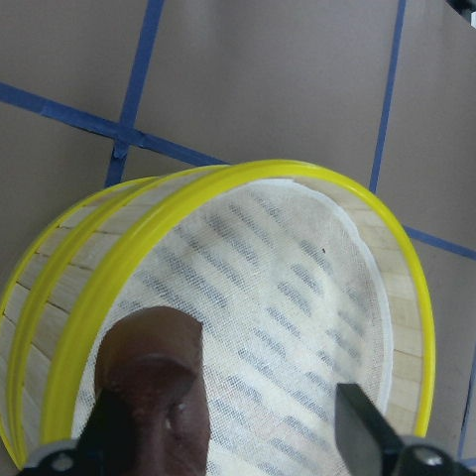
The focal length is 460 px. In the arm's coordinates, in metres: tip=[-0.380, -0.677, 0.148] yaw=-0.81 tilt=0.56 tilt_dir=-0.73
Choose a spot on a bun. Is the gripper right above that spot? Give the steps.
Bun: pixel (151, 388)
Where the gripper would land: (90, 321)
Gap right in the picture ≈ -0.031 m, after correcting for the viewing angle (in raw pixels, the point is right of the landing spot)
Gap up in the picture ≈ 0.013 m, after correcting for the viewing angle (in raw pixels, the point is below the landing spot)
Picture right, in the arm's axes = (cos(yaw), sin(yaw)) = (cos(-0.81), sin(-0.81)) = (0.689, -0.724)
Picture up, in the arm's axes = (-sin(yaw), cos(yaw)) = (0.724, 0.689)
Move = gap right × picture right + gap up × picture up = -0.031 × (0.689, -0.724) + 0.013 × (0.724, 0.689) = (-0.012, 0.031) m
Goal = tip + move = (-0.380, -0.677) + (-0.012, 0.031) = (-0.392, -0.646) m
Length of the move = √((-0.012)² + 0.031²) = 0.033 m
Lined up (within 0.02 m)? 0.033 ≥ 0.02, so no
